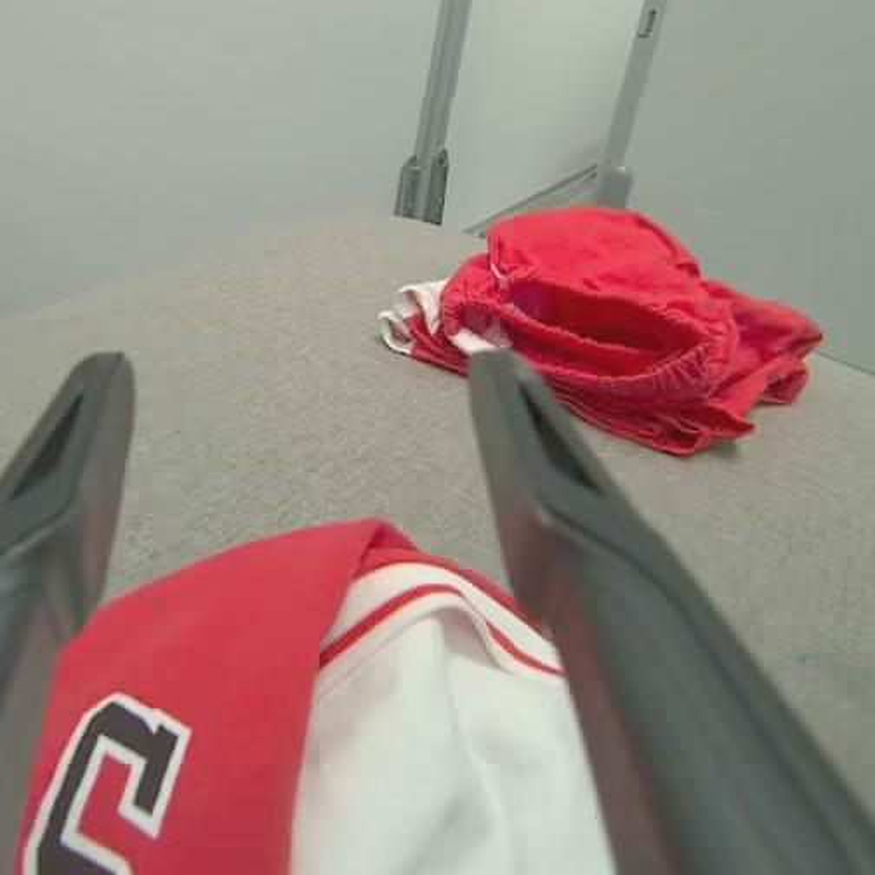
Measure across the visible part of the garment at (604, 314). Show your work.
Physical size ≈ 16.9 cm
Endpoints: (463, 262), (800, 388)
Size in pixels = √((800 − 463)² + (388 − 262)²) = 360 px
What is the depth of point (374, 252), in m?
0.53
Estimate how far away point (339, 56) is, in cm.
100.3
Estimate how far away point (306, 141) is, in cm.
102.0
